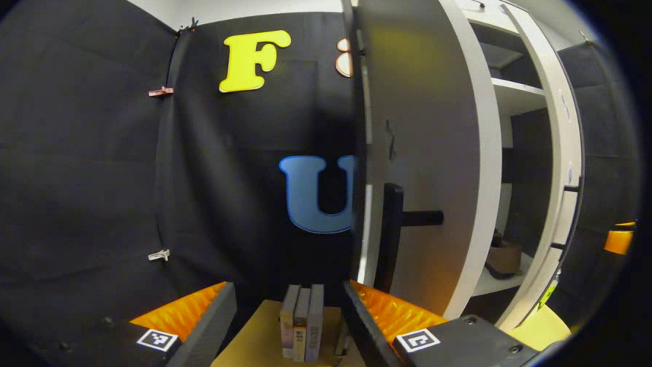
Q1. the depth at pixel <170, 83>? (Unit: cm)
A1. about 74.0 cm

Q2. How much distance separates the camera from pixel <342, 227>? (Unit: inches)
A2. about 34.2 in

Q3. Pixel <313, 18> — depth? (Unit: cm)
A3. about 79.4 cm

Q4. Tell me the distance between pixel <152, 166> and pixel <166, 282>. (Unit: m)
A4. about 0.524 m

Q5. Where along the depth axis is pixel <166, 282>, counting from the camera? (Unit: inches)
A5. about 26.6 in

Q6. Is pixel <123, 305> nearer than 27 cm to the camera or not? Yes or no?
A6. no

